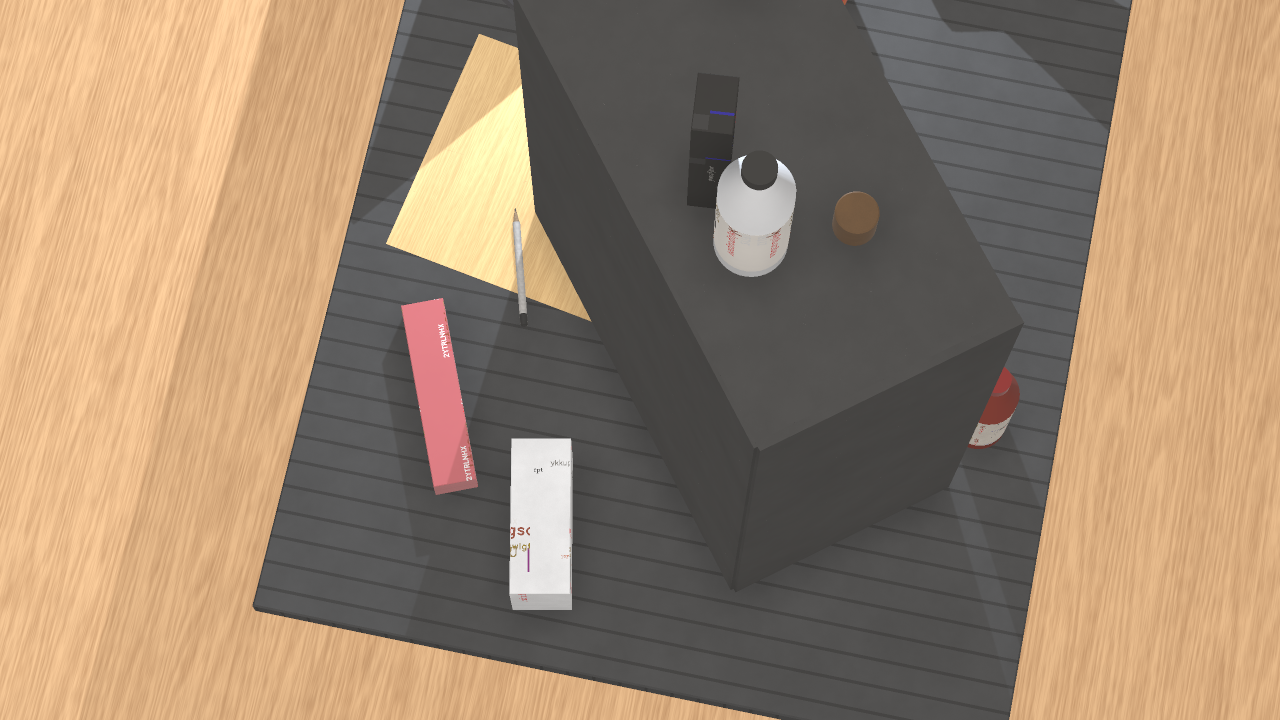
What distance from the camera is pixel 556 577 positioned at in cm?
287.0

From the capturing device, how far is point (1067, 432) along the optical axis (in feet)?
12.469

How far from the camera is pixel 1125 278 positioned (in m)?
3.863

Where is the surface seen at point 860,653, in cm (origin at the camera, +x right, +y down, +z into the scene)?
(23.4, 31.1, 293.6)

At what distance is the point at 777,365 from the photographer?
2398 millimetres

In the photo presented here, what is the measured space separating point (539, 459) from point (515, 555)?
0.347ft

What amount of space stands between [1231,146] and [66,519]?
1.706m

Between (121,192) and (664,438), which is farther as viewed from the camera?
(121,192)

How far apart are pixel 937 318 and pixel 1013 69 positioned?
788 mm

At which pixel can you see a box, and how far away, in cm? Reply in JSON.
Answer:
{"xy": [439, 396], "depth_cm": 297.7}

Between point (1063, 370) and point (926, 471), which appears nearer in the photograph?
point (926, 471)

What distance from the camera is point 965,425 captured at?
2.712 meters

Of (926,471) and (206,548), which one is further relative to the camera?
(206,548)

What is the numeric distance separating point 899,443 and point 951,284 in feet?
0.863

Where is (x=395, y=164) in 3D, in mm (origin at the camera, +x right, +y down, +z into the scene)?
(-273, -218, 3091)

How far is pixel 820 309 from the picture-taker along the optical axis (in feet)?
7.916

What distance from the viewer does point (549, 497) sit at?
2.894 metres

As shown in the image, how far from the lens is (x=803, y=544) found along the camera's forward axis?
2886mm
